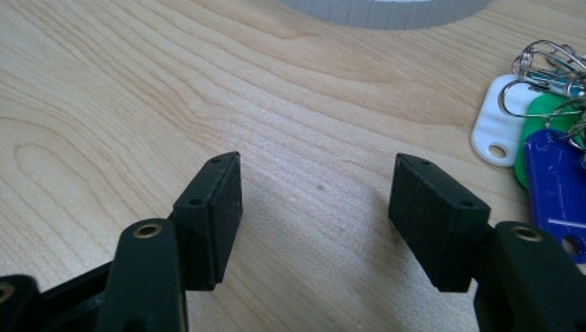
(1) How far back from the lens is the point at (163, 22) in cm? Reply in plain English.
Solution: The z-distance from the camera to the point at (163, 22) is 15.9 centimeters.
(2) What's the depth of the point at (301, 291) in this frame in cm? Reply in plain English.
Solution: The depth of the point at (301, 291) is 9.5 centimeters.
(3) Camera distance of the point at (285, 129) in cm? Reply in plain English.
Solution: From where the picture was taken, the point at (285, 129) is about 12.5 centimeters away.
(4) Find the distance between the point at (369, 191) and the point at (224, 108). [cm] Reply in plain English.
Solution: The estimated distance from the point at (224, 108) to the point at (369, 191) is 7.0 centimeters.
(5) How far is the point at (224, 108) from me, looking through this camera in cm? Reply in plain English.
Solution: From the viewpoint of this photo, the point at (224, 108) is 13.0 centimeters away.
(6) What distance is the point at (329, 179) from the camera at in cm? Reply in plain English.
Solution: The point at (329, 179) is at a depth of 11.4 centimeters.
